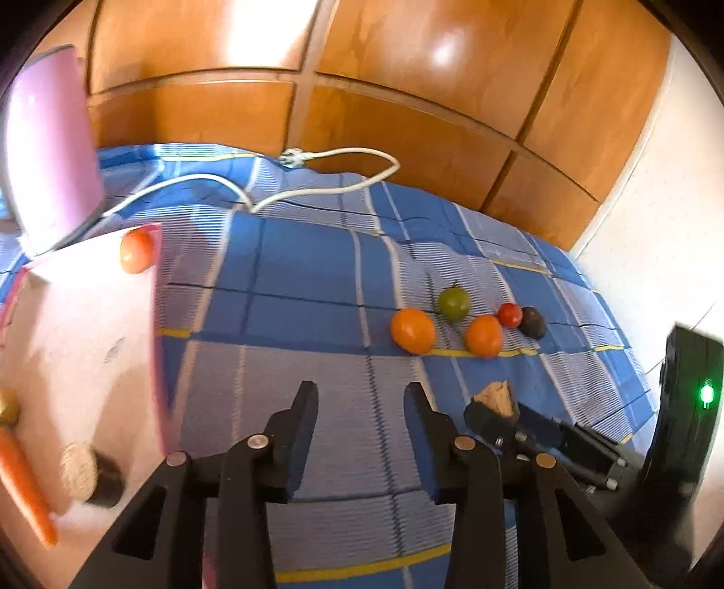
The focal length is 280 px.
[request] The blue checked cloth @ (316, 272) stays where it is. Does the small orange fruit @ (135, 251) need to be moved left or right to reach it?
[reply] right
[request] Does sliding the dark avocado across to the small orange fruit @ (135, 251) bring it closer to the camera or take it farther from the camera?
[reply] closer
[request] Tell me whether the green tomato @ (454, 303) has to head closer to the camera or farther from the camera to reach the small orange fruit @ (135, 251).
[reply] closer
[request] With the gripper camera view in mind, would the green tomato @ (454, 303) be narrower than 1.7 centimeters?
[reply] no
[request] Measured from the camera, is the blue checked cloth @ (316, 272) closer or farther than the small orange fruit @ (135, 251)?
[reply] farther
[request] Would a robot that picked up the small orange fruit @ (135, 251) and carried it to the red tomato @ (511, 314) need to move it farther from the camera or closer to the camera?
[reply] farther
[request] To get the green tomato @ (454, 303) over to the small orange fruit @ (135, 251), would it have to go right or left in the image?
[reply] left
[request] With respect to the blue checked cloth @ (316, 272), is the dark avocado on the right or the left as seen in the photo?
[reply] right
